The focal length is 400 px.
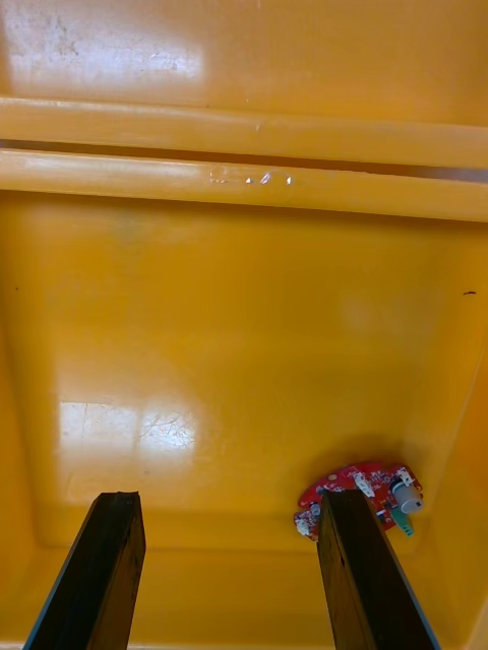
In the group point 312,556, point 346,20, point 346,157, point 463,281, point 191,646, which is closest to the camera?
point 346,157

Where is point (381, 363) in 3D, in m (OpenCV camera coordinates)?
(0.094, 0.030, 0.254)

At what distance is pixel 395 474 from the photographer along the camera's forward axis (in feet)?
0.891

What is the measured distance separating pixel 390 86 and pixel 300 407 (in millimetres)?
191

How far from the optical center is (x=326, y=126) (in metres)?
0.147

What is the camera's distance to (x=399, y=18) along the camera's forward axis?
189mm

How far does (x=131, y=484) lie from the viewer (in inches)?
11.27

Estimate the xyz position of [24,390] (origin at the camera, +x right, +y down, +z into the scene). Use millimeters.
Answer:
(-135, 49, 257)

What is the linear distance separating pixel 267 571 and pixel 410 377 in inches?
7.26

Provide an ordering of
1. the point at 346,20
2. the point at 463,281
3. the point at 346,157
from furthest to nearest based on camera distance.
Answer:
the point at 463,281 → the point at 346,20 → the point at 346,157

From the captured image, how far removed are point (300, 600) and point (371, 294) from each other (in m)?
0.230

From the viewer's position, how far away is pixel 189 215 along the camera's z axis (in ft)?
0.717

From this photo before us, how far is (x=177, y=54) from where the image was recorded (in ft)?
0.631

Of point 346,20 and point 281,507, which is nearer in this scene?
point 346,20

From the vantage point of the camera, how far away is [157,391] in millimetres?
258

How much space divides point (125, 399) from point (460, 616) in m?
0.266

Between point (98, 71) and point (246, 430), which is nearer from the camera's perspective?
point (98, 71)

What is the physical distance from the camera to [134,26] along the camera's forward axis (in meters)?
0.188

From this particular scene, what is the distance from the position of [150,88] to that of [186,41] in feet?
0.091

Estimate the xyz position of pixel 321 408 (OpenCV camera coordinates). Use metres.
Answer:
(0.058, 0.062, 0.265)

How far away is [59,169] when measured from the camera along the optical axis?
15.0 cm

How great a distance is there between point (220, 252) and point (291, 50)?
0.347 ft

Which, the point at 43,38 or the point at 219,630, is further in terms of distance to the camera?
the point at 219,630
